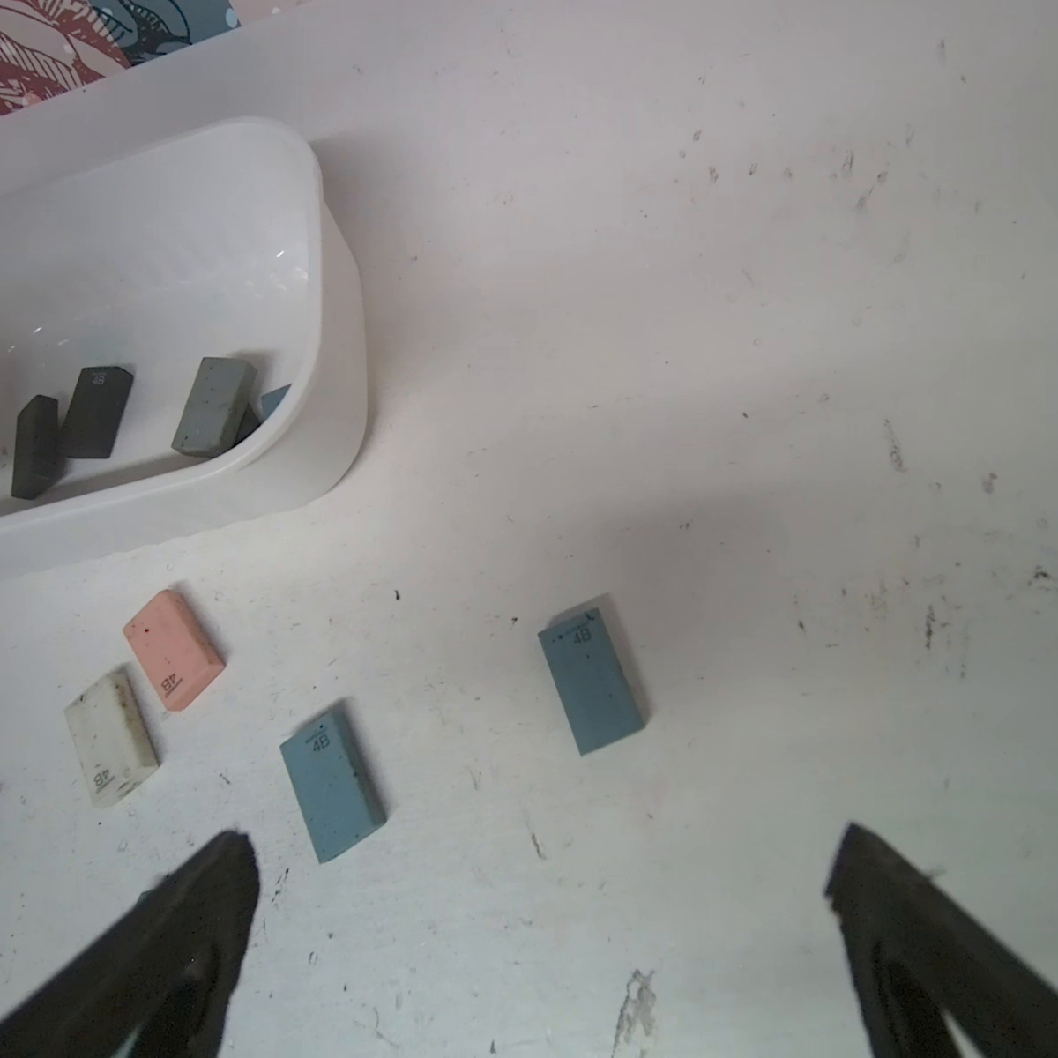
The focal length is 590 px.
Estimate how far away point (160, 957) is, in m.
0.073
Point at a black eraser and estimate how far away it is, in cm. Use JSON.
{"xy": [105, 383], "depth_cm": 30.2}
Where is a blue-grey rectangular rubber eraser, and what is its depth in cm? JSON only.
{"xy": [599, 703], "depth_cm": 21.3}
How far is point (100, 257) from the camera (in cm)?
30.4
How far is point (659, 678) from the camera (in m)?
0.220
